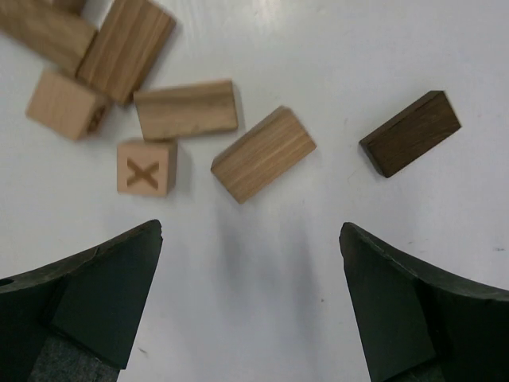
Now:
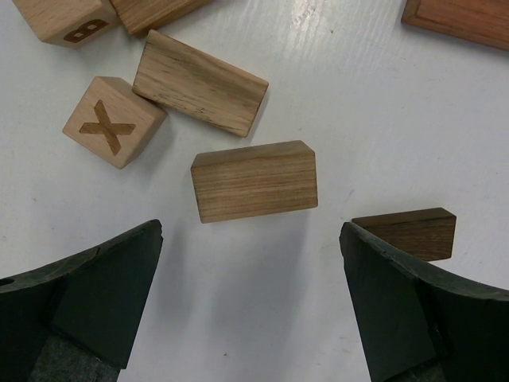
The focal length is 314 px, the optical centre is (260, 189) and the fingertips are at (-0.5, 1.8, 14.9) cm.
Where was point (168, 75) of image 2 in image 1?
[161, 116]
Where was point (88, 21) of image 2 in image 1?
[94, 111]
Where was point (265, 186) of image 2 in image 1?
[269, 153]
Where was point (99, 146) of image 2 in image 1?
[144, 188]
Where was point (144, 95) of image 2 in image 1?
[154, 139]
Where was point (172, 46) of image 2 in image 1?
[152, 95]
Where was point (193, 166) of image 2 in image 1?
[212, 168]
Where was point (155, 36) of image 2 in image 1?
[138, 96]
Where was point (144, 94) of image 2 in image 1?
[153, 138]
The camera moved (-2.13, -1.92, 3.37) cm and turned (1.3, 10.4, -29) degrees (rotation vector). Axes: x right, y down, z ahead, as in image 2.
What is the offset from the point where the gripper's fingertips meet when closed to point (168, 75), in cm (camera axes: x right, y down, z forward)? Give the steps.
Match in image 1: (161, 116)
Lens distortion: small
Corrected for the turn = (161, 116) rotated by (-1.3, -10.4, 29) degrees = (148, 63)
Disparity in x = 148 - 168 = -20 px
Pixels from centre = 148 - 260 = -112 px
Depth = (focal length * move right - pixels from centre * move ahead) / disparity = (314 * (-2.13) - (-112) * 3.37) / (-20) = (-668.82 - (-377.44)) / (-20) = -291.38 / (-20) = 14.6 cm
Right of the camera = (x - centre x) * depth / focal length = (168 - 260) * 14.6 / 314 = -4.3 cm
Down from the camera = (y - centre y) * depth / focal length = (75 - 189) * 14.6 / 314 = -5.3 cm
Offset = (right, down, depth) - fingertips = (-4.3, -5.3, 14.6) - (-0.5, 1.8, 14.9) = (-3.8, -7.1, -0.3) cm
Between the fingers? no
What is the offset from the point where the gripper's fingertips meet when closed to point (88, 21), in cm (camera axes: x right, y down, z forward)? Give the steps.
Match in image 1: (94, 111)
Lens distortion: small
Corrected for the turn = (94, 111) rotated by (-1.3, -10.4, 29) degrees = (83, 18)
Disparity in x = 83 - 88 = -5 px, too small to triangulate
Estimated depth: about 12.9 cm
Right of the camera: about -7.2 cm
Down from the camera: about -7.0 cm
Offset = (right, down, depth) - fingertips = (-7.2, -7.0, 12.9) - (-0.5, 1.8, 14.9) = (-6.7, -8.8, -2.0) cm
Between the fingers? no
